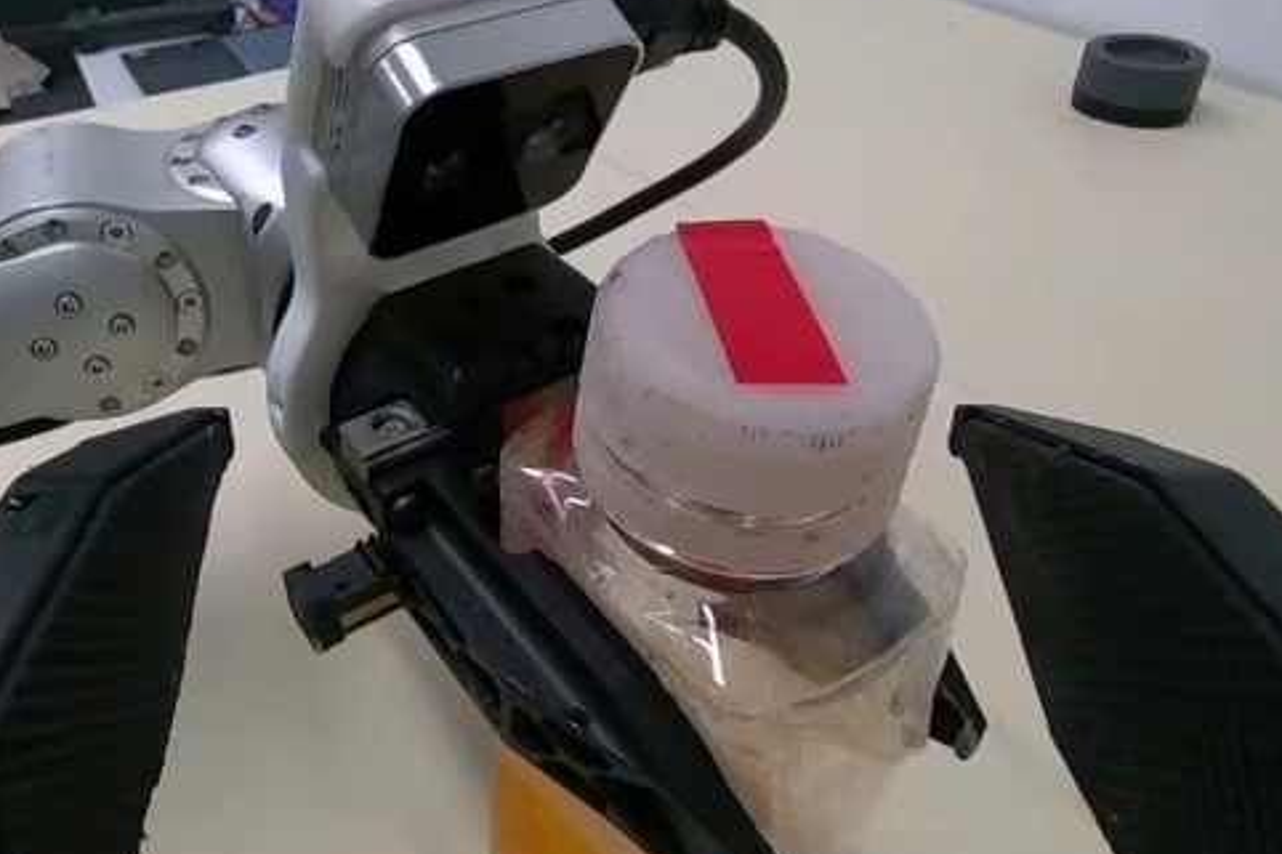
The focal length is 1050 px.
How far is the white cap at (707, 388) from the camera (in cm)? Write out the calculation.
Real size: about 3.3 cm
Edge pixels: (587, 358), (917, 441)
Apparent size = sqrt((917 - 587)^2 + (441 - 358)^2) = 340 px
Distance from the camera = focal length * real size / apparent size = 1050 * 3.3 / 340 = 10.2 cm
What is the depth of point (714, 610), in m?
0.11
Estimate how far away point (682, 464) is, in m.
0.10
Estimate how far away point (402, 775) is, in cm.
25.6
